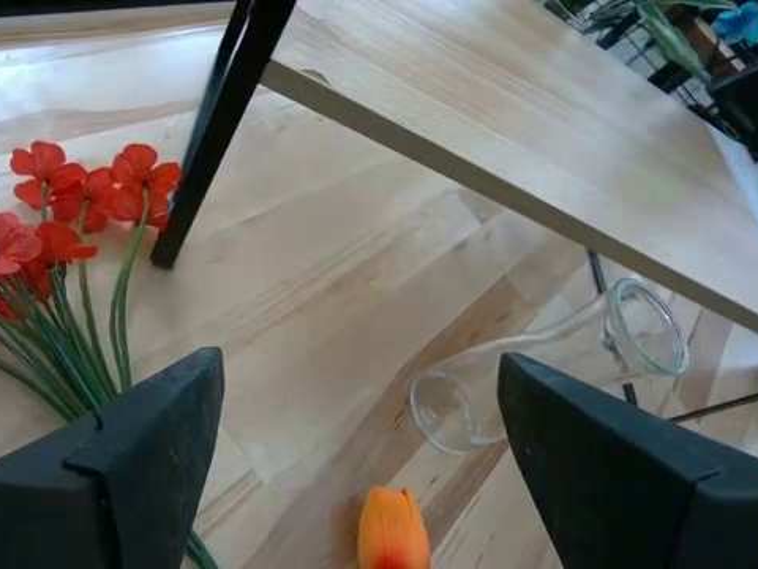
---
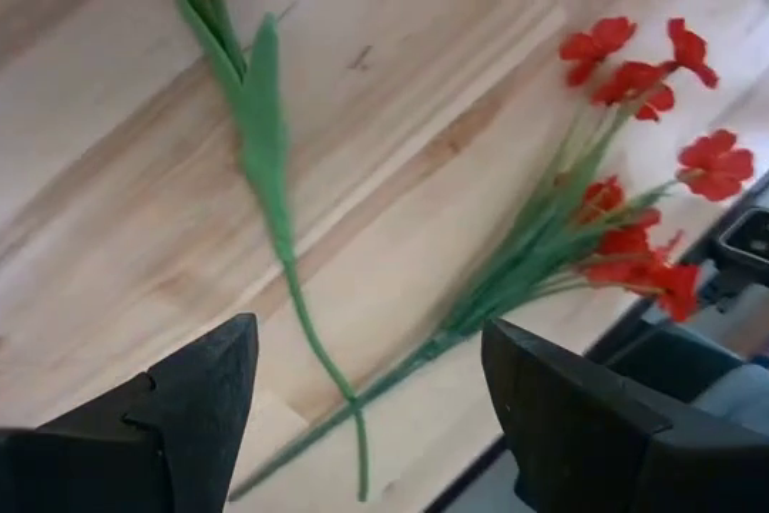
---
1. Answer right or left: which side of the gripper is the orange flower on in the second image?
Right.
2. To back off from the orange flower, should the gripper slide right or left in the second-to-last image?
Right.
